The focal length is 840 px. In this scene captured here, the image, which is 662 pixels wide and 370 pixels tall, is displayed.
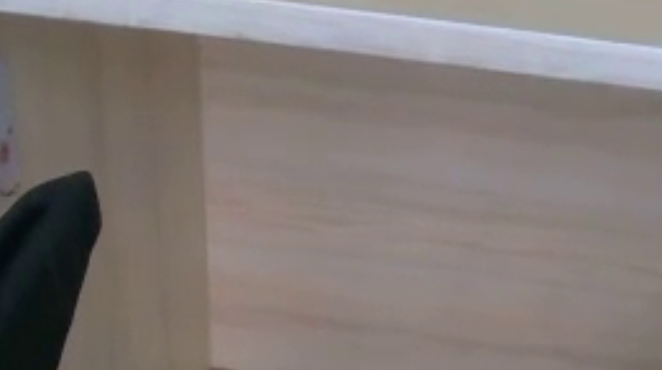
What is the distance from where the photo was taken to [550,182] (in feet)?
2.963

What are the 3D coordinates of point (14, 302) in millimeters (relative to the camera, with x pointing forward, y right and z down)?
(101, -38, 14)

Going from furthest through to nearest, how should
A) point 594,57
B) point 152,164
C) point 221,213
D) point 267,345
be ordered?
point 267,345 > point 221,213 > point 152,164 > point 594,57

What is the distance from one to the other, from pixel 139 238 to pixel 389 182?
0.955ft

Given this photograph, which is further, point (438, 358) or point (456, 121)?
point (438, 358)

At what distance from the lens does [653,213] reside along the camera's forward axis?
0.909m

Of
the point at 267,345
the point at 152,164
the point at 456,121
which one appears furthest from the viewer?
the point at 267,345

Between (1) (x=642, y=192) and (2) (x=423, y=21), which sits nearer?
(2) (x=423, y=21)

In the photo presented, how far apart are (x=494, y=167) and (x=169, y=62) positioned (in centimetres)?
35.8

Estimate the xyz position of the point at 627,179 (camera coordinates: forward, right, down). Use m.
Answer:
(0.890, 0.317, -0.005)

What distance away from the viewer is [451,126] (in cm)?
87.8

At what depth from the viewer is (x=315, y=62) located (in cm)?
85.8

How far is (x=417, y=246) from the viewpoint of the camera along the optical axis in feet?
3.192

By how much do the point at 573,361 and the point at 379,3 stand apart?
82.1 cm

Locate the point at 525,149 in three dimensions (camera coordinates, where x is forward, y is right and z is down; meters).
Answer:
(0.884, 0.204, -0.037)

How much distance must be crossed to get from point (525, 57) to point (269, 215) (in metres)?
0.663

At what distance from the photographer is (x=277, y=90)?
2.883 ft

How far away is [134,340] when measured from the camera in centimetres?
81.1

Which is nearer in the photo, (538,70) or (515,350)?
(538,70)

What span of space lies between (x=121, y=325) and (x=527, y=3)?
0.534 metres

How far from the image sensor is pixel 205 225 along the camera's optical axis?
39.04 inches

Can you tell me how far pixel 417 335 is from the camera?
105.8 cm

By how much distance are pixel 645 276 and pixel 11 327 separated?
0.956 meters
